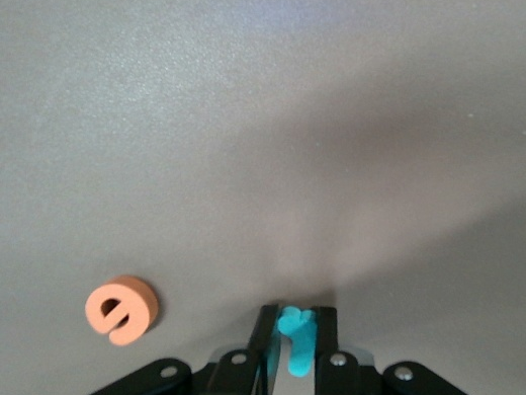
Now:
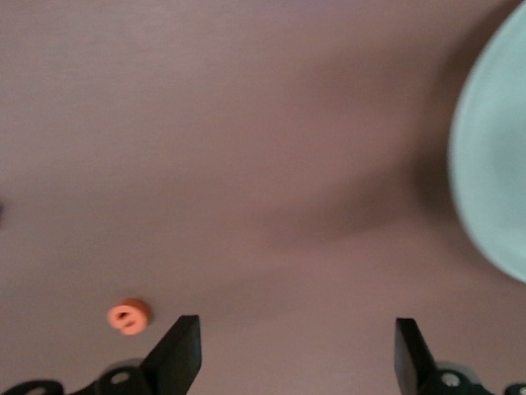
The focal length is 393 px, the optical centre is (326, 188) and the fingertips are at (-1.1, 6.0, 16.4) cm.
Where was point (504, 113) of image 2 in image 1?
out of view
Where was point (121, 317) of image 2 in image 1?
[108, 310]
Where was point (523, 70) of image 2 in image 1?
out of view
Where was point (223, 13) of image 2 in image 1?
out of view
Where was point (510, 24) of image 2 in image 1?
out of view
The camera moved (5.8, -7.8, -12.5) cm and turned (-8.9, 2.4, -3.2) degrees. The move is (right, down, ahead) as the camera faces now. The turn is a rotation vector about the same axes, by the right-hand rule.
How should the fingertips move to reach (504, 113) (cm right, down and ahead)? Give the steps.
Same point in image 1: out of view, so can't triangulate
Depth by eye ≈ 22.5 cm
Right of the camera = (x − centre x) × depth / focal length = (504 − 326) × 22.5 / 393 = 10.2 cm
Down from the camera = (y − centre y) × depth / focal length = (113 − 188) × 22.5 / 393 = -4.3 cm
From the fingertips = (right, down, depth) − fingertips = (10.2, -4.3, 22.5) − (-1.1, 6.0, 16.4) = (11.3, -10.3, 6.1) cm
Between the fingers? no
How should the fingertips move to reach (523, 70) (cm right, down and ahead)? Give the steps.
Same point in image 1: out of view, so can't triangulate
Depth by eye ≈ 21.6 cm
Right of the camera ≈ 11.0 cm
Down from the camera ≈ -6.6 cm
From the fingertips = (right, down, depth) − fingertips = (11.0, -6.6, 21.6) − (-1.1, 6.0, 16.4) = (12.1, -12.6, 5.2) cm
Between the fingers? no
